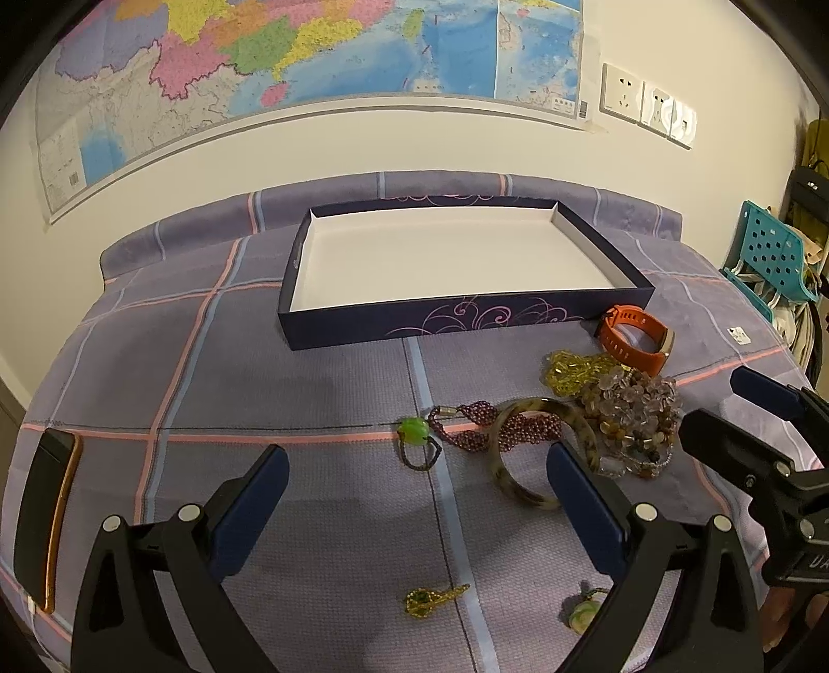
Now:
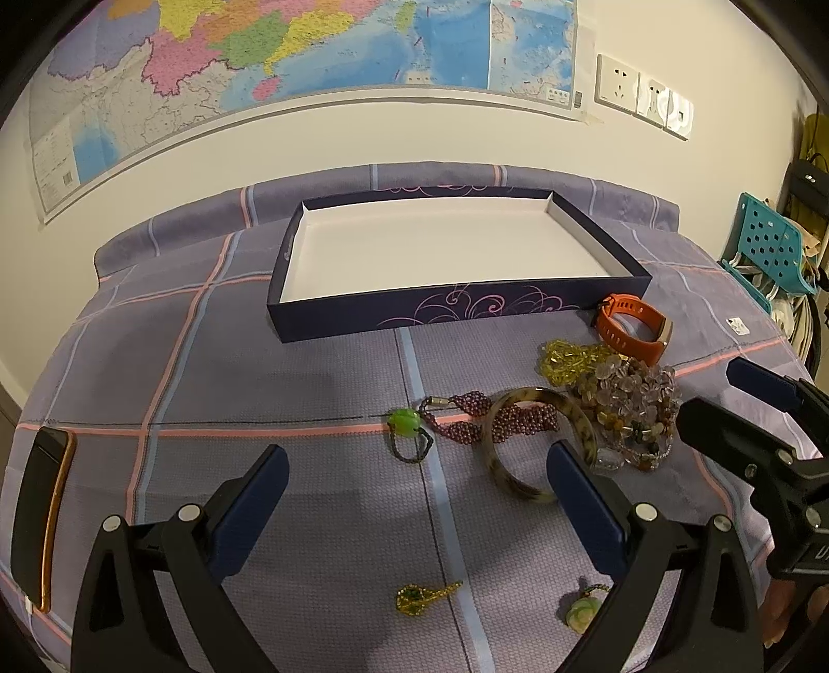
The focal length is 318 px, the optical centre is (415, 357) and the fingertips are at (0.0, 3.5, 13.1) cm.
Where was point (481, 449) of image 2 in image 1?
[487, 457]
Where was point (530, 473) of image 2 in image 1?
[535, 480]
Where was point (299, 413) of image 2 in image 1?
[310, 421]
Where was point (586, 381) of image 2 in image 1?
[589, 391]
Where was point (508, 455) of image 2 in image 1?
[513, 463]
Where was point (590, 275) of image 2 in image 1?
[595, 286]
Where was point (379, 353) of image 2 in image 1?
[387, 362]
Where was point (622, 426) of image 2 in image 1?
[624, 436]
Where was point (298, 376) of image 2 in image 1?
[308, 383]
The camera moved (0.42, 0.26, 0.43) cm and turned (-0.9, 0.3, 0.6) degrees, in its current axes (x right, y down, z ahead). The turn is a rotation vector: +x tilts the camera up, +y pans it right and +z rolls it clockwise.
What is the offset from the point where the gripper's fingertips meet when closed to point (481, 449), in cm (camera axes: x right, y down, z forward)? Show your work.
In image 1: (487, 457)
Lens distortion: small
With the camera's turn undone = (487, 457) rotated by (0.9, -0.3, -0.6) degrees = (486, 451)
Disparity in x = 486 - 481 = 5 px, too small to triangulate
Depth by eye ≈ 14.8 cm
Right of the camera ≈ 3.2 cm
Down from the camera ≈ 4.5 cm
From the fingertips = (right, down, depth) - fingertips = (3.2, 4.5, 14.8) - (0.0, 3.5, 13.1) = (3.2, 1.0, 1.7) cm
Would the fingertips close on that exact spot? maybe
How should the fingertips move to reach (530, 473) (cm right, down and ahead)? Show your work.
In image 1: (535, 480)
Lens distortion: too large to triangulate
Depth by eye ≈ 13.9 cm
Right of the camera ≈ 5.6 cm
Down from the camera ≈ 5.6 cm
From the fingertips = (right, down, depth) - fingertips = (5.6, 5.6, 13.9) - (0.0, 3.5, 13.1) = (5.6, 2.1, 0.8) cm
Would the fingertips close on that exact spot? no
